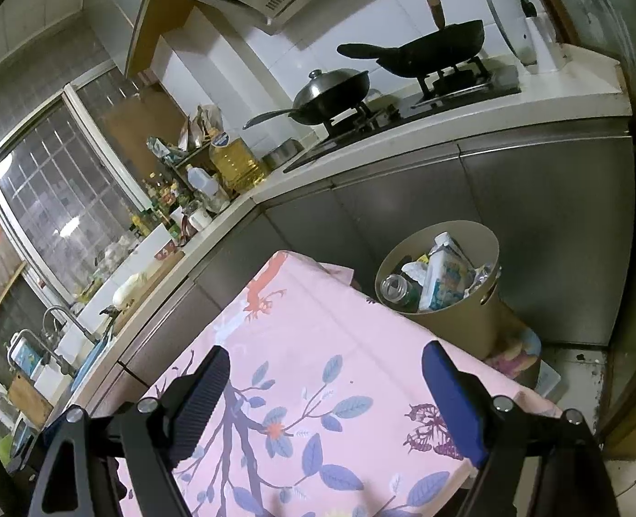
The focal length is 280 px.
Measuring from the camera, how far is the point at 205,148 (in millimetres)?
1265

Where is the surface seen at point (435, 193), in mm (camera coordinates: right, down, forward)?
(257, -145, 572)

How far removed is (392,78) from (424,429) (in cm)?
110.4

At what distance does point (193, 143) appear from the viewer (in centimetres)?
122.7

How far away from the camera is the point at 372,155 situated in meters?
0.592

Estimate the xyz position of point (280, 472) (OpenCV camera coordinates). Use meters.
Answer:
(-0.046, 0.247, 0.256)

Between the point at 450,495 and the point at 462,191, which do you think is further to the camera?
the point at 462,191

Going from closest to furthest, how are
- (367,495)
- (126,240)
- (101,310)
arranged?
(367,495)
(101,310)
(126,240)

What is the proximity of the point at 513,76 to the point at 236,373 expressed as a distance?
85.2 centimetres

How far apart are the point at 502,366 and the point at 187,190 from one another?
1.356 m

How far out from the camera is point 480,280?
1.310 ft

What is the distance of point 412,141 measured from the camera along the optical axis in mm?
508

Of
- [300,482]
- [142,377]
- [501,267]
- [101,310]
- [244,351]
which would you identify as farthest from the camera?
[101,310]

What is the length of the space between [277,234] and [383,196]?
53.7 cm

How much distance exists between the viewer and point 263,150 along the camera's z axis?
133.0cm

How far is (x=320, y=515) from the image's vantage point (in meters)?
0.194

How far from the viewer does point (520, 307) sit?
23.98 inches

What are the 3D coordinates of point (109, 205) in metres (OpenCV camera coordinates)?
(-1.193, -0.323, 1.274)

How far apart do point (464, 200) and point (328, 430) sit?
509 millimetres

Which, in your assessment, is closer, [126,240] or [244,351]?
[244,351]

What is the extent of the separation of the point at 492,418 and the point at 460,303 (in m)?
0.297

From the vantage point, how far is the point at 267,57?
109.7 centimetres

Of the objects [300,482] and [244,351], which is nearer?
[300,482]
